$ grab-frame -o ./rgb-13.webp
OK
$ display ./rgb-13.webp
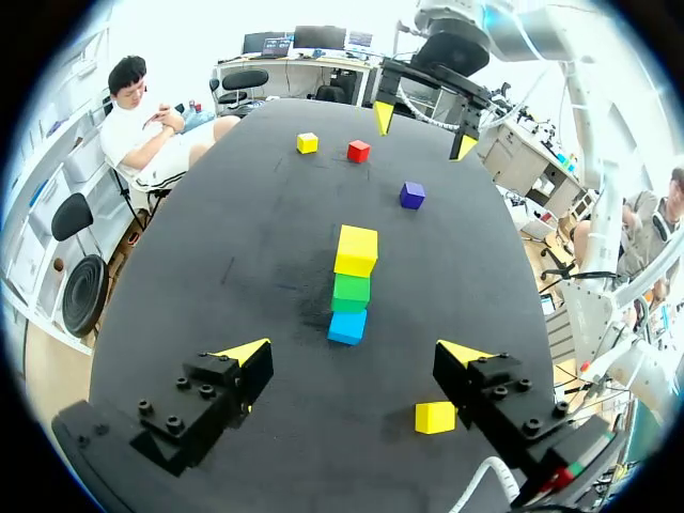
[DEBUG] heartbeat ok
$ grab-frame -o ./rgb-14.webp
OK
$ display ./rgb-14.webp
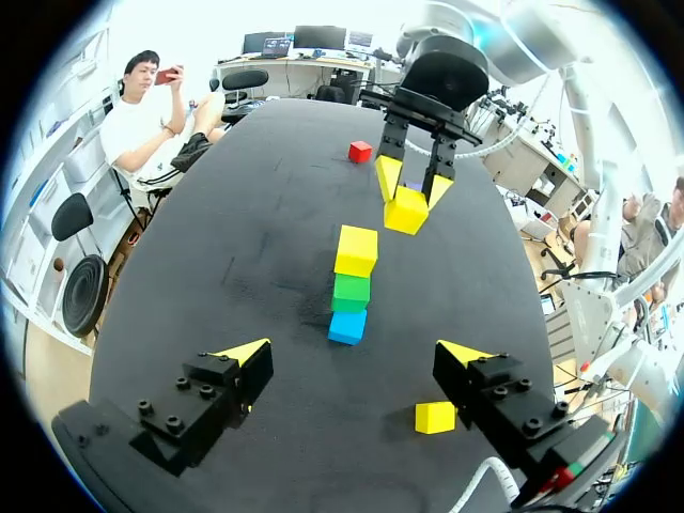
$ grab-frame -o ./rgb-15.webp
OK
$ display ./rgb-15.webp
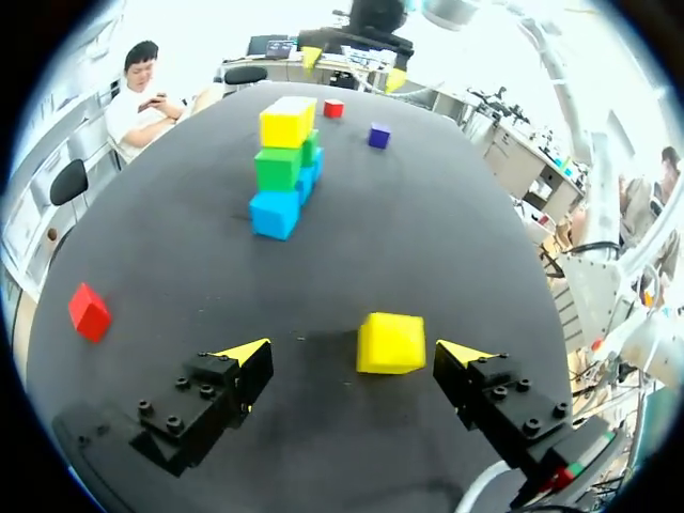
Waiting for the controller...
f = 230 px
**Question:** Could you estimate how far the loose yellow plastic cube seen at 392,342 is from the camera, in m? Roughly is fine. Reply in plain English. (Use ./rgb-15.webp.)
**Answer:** It's about 0.12 metres away.

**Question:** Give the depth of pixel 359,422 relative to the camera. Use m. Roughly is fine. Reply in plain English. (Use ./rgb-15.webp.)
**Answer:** 0.11 metres.

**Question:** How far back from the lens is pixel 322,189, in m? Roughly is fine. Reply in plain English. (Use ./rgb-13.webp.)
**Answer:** About 0.34 metres from the camera.

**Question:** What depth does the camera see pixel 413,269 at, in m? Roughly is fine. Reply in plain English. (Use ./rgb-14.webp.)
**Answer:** 0.29 metres or so.

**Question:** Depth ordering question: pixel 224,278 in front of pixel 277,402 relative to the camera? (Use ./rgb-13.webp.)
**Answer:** No.

